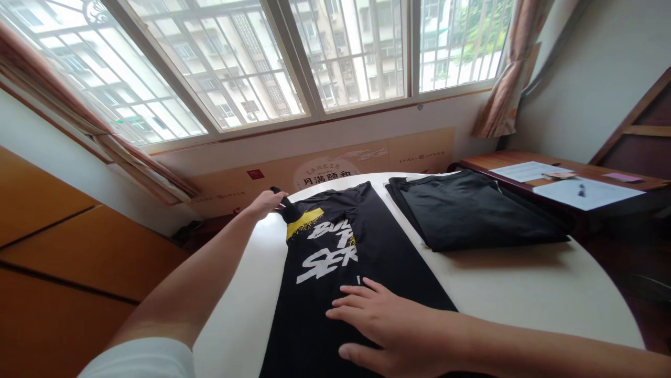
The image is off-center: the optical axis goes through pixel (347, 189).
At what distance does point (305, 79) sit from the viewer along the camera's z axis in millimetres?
1054

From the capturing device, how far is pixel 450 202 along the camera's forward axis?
1.320 ft

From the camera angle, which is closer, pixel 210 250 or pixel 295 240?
pixel 210 250

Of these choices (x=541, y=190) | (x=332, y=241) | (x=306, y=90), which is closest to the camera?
(x=332, y=241)

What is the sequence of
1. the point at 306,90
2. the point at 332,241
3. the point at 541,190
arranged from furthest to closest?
the point at 306,90 → the point at 541,190 → the point at 332,241

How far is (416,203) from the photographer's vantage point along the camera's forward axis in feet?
1.438

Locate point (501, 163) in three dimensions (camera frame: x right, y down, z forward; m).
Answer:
(1.098, -0.250, 1.194)

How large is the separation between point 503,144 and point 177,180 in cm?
270.4

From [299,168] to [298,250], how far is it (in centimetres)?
110.0

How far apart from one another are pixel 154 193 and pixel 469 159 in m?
2.365

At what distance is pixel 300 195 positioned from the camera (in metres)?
0.698

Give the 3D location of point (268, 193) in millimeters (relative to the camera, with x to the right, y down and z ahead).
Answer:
(-209, 14, 444)

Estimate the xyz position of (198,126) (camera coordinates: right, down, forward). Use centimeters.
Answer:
(-132.9, -74.4, 149.0)

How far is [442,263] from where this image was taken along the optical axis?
0.304m

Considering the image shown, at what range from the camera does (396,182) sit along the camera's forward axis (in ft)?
1.848

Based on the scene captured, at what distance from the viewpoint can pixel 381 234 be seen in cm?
40.0

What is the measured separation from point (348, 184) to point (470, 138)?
1.466 m

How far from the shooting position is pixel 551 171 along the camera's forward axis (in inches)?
37.87

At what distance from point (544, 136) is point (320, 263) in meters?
1.990

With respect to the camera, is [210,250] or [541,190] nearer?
[210,250]

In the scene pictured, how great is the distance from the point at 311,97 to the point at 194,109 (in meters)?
0.740

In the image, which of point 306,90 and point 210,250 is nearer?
point 210,250

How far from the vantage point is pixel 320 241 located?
0.429 metres
